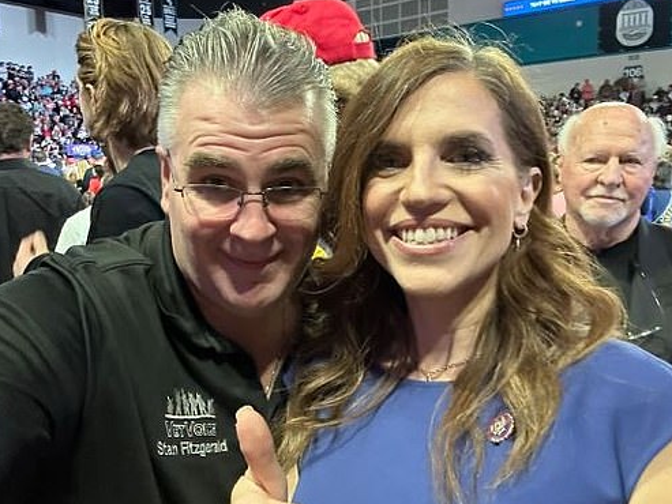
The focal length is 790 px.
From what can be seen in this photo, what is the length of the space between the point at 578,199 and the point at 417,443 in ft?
5.51

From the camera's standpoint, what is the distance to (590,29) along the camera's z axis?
13.5 metres

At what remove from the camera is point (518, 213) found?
1.22m

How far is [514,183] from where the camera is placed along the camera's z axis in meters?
1.19

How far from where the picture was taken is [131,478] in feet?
3.54

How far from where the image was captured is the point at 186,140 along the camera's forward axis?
122 centimetres

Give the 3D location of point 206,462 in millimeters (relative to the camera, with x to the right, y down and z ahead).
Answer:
(-185, 300, 1130)

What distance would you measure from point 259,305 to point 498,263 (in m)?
0.37

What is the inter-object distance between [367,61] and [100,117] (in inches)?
29.7

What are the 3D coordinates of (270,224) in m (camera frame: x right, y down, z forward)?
(-0.10, -0.04, 1.20)

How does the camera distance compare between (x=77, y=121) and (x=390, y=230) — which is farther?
(x=77, y=121)

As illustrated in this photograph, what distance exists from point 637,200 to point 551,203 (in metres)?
1.38

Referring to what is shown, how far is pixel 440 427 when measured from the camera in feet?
3.59

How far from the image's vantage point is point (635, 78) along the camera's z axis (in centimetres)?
1328

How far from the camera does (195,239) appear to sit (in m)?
1.21

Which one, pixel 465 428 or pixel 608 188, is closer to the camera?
pixel 465 428

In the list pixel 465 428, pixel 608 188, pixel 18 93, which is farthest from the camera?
pixel 18 93

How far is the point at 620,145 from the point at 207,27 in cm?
170

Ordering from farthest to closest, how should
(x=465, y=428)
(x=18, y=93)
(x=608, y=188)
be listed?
(x=18, y=93) → (x=608, y=188) → (x=465, y=428)

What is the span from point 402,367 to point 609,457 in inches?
14.3

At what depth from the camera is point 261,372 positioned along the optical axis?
128cm

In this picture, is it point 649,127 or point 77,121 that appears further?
point 77,121

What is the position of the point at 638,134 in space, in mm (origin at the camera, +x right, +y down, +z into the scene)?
(989, -385, 2597)
